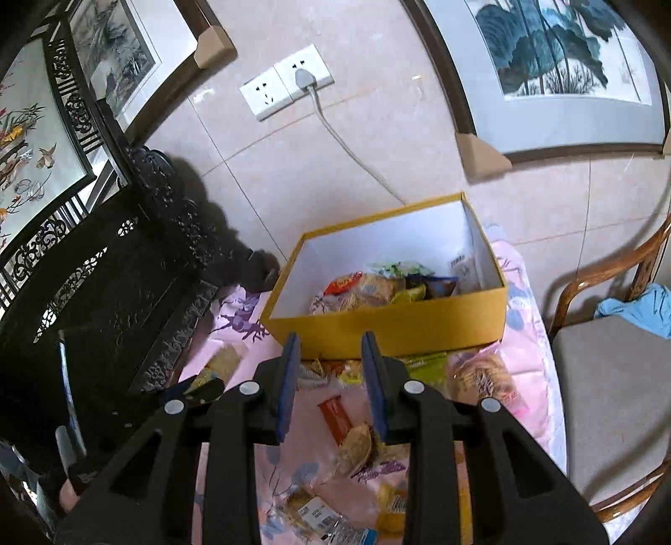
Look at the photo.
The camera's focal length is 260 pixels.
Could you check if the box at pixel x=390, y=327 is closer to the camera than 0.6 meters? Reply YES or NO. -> YES
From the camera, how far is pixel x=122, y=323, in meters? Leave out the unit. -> 0.411
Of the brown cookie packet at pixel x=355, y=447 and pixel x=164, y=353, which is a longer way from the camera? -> pixel x=164, y=353
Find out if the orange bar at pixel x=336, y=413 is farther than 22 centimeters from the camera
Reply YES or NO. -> YES
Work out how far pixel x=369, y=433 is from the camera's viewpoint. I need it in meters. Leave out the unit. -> 0.268
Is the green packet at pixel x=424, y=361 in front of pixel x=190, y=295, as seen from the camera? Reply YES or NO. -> YES
